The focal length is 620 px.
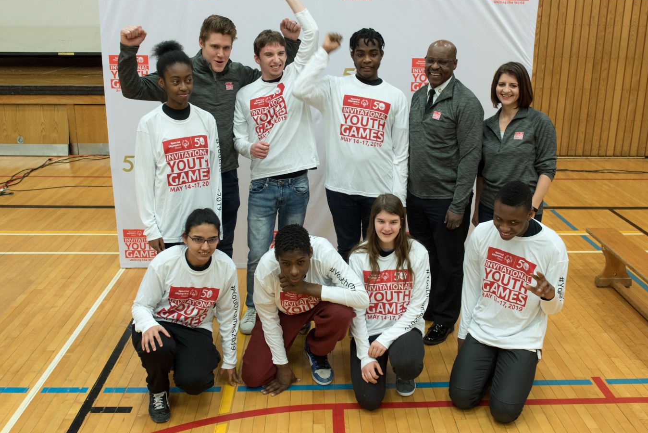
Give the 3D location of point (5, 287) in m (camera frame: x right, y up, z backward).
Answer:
(-2.49, -0.56, -4.83)

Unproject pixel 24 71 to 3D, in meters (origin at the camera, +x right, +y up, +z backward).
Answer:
(-4.83, 2.34, -10.01)

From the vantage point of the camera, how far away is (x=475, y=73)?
4.99m

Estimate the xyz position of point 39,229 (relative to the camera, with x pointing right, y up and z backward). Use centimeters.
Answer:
(-284, -13, -617)

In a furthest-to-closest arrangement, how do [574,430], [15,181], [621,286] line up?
[15,181], [621,286], [574,430]

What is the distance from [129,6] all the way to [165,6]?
0.27 metres

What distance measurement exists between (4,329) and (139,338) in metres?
1.52

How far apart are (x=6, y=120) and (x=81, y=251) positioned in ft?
14.8

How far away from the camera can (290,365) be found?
3830 mm

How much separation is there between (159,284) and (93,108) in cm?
651

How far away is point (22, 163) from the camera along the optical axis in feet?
28.3

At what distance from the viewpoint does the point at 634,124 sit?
930 centimetres

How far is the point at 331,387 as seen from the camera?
3.61m

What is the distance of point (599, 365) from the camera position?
12.6 feet

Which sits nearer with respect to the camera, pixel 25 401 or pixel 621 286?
pixel 25 401

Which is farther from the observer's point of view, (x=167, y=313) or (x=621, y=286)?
(x=621, y=286)

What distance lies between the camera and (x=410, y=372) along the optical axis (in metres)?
3.39

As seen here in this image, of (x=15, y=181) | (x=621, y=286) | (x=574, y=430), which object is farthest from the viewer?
(x=15, y=181)

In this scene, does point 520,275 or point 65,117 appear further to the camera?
point 65,117

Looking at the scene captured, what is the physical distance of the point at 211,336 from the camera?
3.53m

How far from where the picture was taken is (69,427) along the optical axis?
321 cm

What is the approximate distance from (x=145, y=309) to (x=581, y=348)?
2798 mm

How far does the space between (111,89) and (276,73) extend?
173 centimetres
